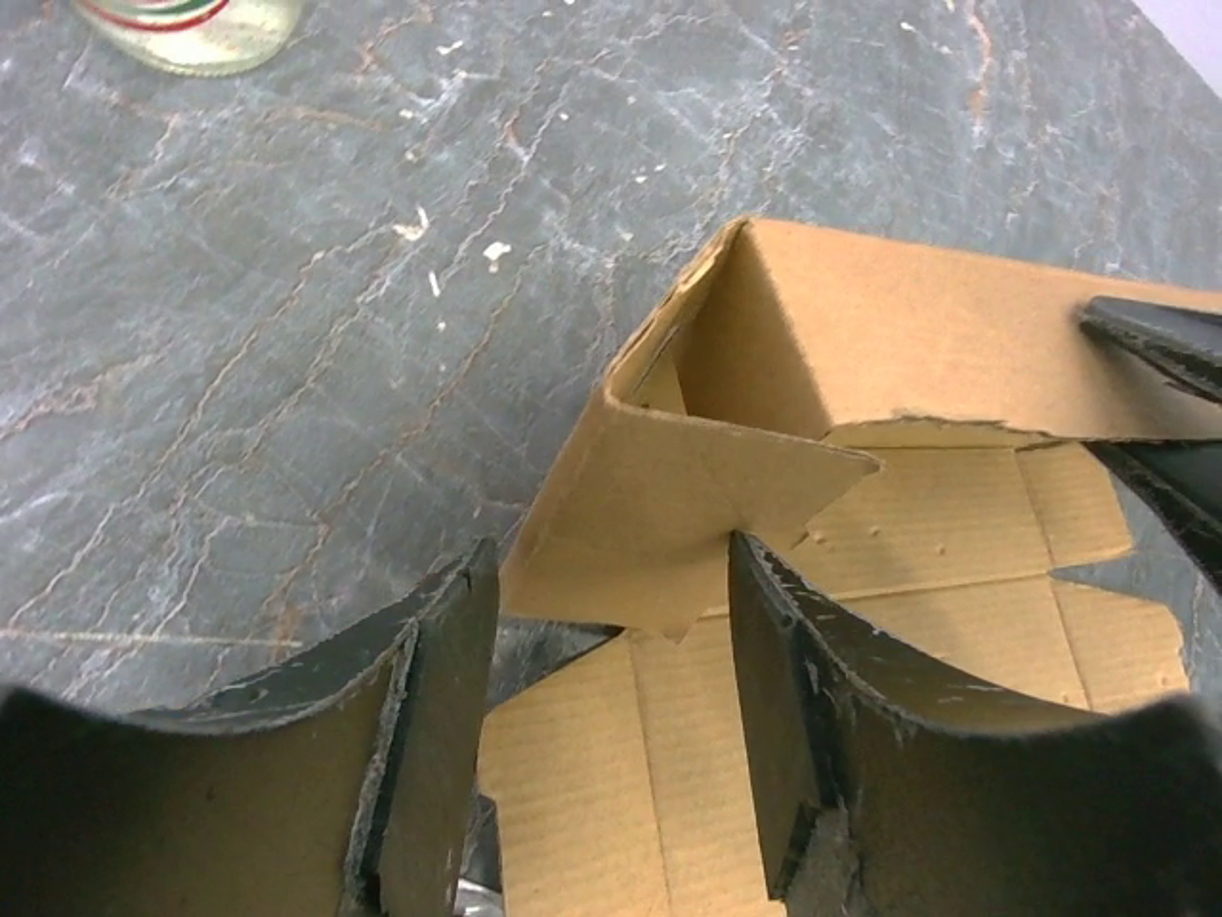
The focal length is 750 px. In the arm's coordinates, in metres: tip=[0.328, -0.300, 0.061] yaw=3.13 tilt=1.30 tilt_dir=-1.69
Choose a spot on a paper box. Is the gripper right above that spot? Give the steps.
Paper box: at (875, 405)
Where the gripper would land: (611, 558)
Gap right in the picture ≈ 0.030 m
Gap up in the picture ≈ 0.016 m
Picture right, in the arm's axes = (cos(yaw), sin(yaw)) = (cos(3.13), sin(3.13)) = (-1.000, 0.012)
Picture up, in the arm's axes = (-sin(yaw), cos(yaw)) = (-0.012, -1.000)
Move = gap right · picture right + gap up · picture up = 0.030 · (-1.000, 0.012) + 0.016 · (-0.012, -1.000) = (-0.030, -0.016) m
New position = tip + move = (0.328, -0.300) + (-0.030, -0.016) = (0.298, -0.316) m
Length of the move = √((-0.030)² + (-0.016)²) = 0.034 m
Lined up (within 0.02 m)? 0.034 ≥ 0.02, so no
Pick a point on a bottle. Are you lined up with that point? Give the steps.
Bottle: at (180, 37)
Where the gripper would land: (611, 558)
Gap right in the picture ≈ -0.106 m
Gap up in the picture ≈ 0.129 m
Picture right, in the arm's axes = (cos(yaw), sin(yaw)) = (cos(3.13), sin(3.13)) = (-1.000, 0.012)
Picture up, in the arm's axes = (-sin(yaw), cos(yaw)) = (-0.012, -1.000)
Move = gap right · picture right + gap up · picture up = -0.106 · (-1.000, 0.012) + 0.129 · (-0.012, -1.000) = (0.104, -0.130) m
New position = tip + move = (0.328, -0.300) + (0.104, -0.130) = (0.432, -0.430) m
Length of the move = √(0.104² + (-0.130)²) = 0.166 m
Lined up (within 0.02 m)? 0.166 ≥ 0.02, so no
